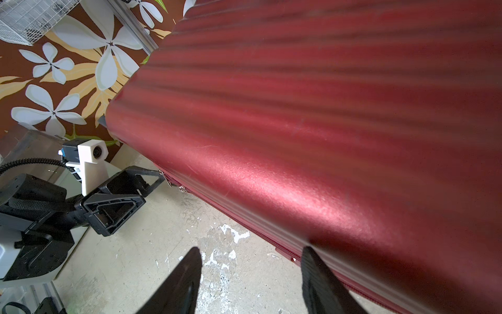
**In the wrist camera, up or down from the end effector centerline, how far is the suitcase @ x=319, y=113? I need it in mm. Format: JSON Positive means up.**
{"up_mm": 64}

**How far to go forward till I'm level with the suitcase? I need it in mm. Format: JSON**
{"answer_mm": 32}

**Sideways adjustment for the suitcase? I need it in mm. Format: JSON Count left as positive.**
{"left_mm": -37}

